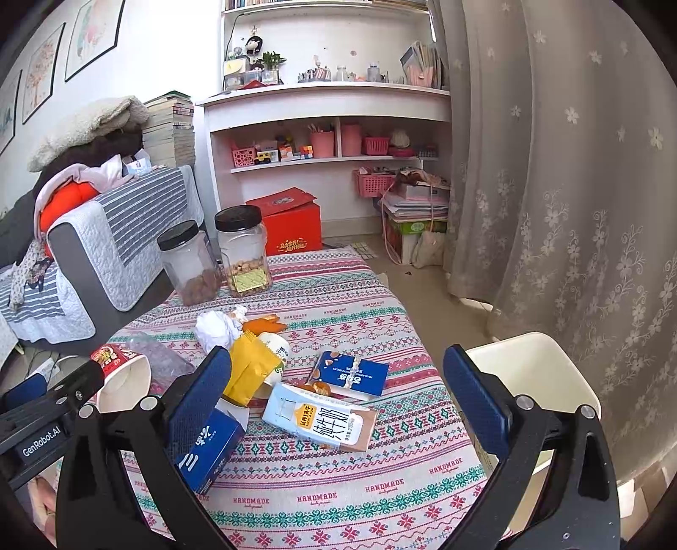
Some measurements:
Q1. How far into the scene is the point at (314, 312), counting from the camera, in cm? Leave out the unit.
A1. 47.1

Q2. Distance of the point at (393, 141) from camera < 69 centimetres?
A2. no

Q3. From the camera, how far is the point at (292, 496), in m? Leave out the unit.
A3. 0.197

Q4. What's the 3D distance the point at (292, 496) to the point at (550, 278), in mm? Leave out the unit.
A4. 684

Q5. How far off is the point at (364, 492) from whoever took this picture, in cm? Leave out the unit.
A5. 20.2

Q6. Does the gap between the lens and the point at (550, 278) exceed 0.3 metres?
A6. yes

